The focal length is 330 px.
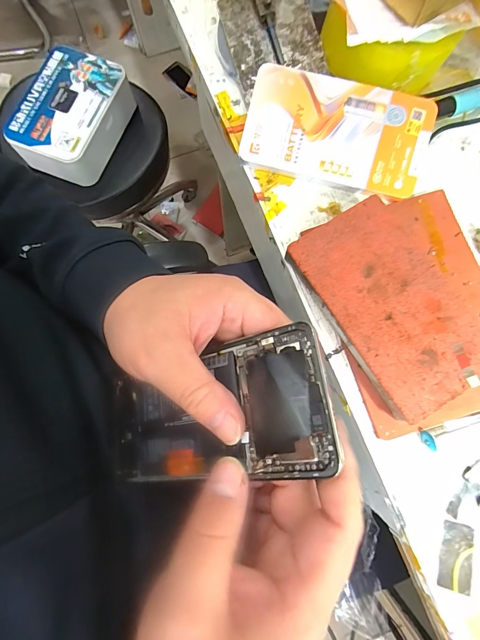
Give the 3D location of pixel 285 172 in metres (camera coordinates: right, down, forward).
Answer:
(0.045, -0.146, 0.323)

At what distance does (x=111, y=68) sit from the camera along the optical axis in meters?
0.614

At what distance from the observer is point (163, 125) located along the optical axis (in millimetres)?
690

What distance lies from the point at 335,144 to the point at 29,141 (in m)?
0.569

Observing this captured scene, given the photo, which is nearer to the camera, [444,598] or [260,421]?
[260,421]

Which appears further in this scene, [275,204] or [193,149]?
[193,149]

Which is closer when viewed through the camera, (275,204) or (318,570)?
(318,570)

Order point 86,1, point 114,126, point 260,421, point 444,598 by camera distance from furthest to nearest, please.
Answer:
point 86,1 > point 114,126 > point 444,598 > point 260,421

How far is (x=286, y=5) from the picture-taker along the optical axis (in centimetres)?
33.4

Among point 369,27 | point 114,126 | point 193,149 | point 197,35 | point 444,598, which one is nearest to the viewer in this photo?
point 444,598

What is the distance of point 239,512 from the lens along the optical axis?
0.508 feet

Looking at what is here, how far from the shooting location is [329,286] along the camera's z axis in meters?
0.277

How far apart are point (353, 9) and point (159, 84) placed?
3.936 feet

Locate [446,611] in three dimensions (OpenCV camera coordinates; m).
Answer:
(0.164, 0.232, 0.260)

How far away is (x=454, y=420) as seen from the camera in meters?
0.281

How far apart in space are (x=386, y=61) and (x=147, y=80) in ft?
4.210

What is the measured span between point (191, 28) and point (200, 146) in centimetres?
88.1

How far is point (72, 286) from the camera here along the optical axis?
226 millimetres

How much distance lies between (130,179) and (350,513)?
66.5 cm

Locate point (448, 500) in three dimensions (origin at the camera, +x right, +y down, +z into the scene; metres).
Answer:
(0.175, 0.151, 0.274)

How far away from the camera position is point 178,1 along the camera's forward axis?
1.227ft

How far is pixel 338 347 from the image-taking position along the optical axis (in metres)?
0.298

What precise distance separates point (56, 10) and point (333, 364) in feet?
6.166
